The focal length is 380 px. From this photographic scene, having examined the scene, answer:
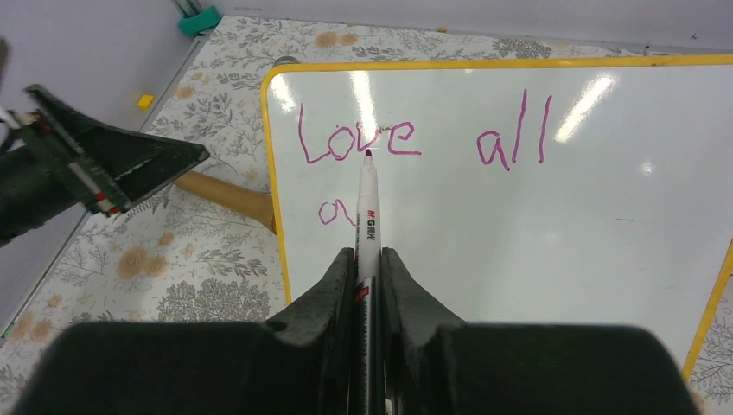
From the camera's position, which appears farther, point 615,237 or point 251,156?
point 251,156

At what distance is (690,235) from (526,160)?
122 mm

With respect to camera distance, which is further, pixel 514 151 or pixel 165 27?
pixel 165 27

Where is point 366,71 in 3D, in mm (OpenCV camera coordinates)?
(-2, -103, 273)

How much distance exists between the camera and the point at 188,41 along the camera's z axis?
75.7 centimetres

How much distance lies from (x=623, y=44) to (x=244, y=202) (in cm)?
55.6

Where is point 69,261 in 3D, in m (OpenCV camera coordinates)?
(-0.434, 0.072, 0.534)

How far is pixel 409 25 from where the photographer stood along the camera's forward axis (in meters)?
0.60

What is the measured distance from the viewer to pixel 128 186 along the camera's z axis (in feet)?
0.93

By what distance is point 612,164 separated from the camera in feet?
0.83

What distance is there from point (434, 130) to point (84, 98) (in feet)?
2.05

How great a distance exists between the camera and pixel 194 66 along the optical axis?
665 millimetres

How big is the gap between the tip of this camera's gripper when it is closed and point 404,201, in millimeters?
158

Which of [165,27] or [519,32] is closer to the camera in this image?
[519,32]

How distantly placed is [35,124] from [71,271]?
356 mm

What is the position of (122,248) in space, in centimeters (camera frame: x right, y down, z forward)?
(-35.1, 5.2, 52.4)

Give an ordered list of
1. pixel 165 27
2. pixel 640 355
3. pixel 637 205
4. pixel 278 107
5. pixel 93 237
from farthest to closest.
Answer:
1. pixel 165 27
2. pixel 93 237
3. pixel 278 107
4. pixel 637 205
5. pixel 640 355

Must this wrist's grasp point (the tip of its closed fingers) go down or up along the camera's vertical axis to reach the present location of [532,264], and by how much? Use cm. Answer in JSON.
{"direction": "down", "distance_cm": 2.4}

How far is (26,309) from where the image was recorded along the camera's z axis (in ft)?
1.69

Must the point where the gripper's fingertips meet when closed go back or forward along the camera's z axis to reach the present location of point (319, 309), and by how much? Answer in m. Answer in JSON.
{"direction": "back", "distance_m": 0.063}

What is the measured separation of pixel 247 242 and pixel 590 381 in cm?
49.1

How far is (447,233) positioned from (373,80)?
13.2cm

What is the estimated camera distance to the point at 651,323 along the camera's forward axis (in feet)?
0.94

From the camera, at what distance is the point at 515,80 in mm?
250

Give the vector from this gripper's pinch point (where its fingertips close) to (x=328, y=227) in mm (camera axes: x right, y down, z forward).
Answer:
(-36, -4, 183)

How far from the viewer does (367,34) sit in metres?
0.61

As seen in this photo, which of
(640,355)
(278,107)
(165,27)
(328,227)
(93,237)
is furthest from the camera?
(165,27)
